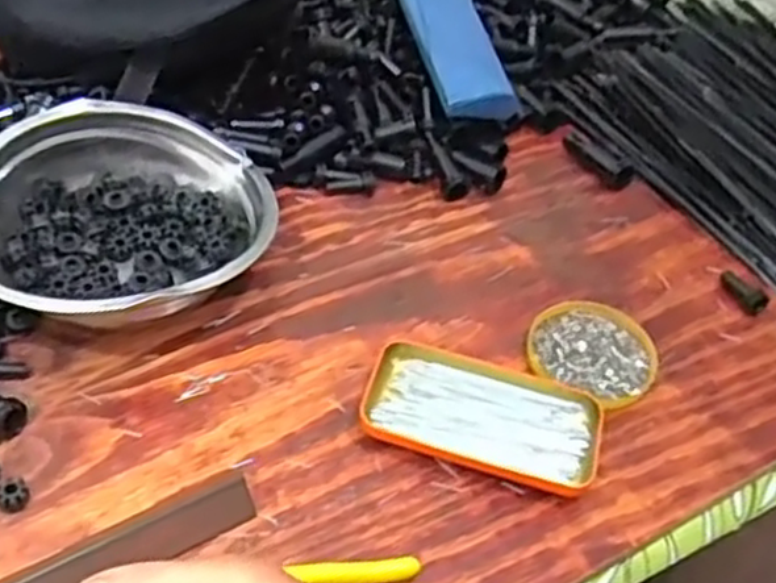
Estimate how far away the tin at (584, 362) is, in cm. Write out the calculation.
Opposite edges: (532, 320), (655, 381)
Actual size ~ 9.2 cm
Size in pixels = sqrt((655 - 532)**2 + (381 - 320)**2) = 137 px
Focal length ~ 910 px
Depth = focal length * actual size / size in pixels = 910 * 9.2 / 137 = 61.1 cm
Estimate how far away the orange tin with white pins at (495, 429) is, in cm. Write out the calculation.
Opposite edges: (368, 380), (598, 452)
Actual size ~ 15.1 cm
Size in pixels = sqrt((598 - 368)**2 + (452 - 380)**2) = 241 px
Depth = focal length * actual size / size in pixels = 910 * 15.1 / 241 = 57.0 cm
